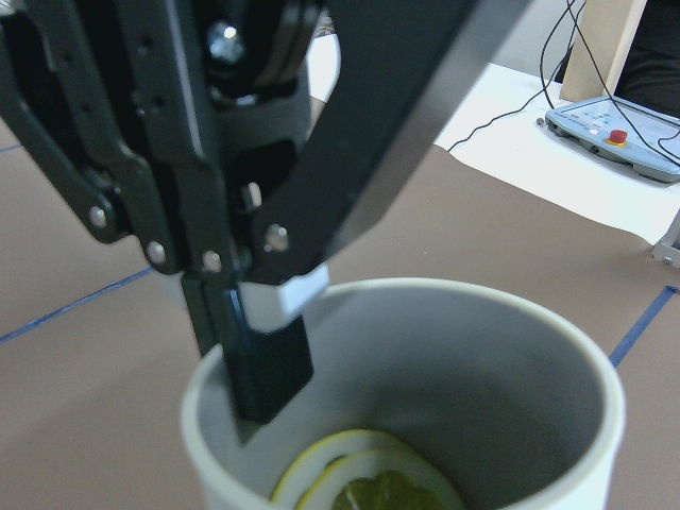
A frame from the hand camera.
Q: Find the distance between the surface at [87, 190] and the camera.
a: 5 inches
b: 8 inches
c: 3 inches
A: a
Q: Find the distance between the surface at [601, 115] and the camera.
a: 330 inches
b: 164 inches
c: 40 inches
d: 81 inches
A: c
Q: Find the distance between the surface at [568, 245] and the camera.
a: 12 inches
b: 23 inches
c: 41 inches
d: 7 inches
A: b
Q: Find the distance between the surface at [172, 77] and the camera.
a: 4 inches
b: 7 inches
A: a
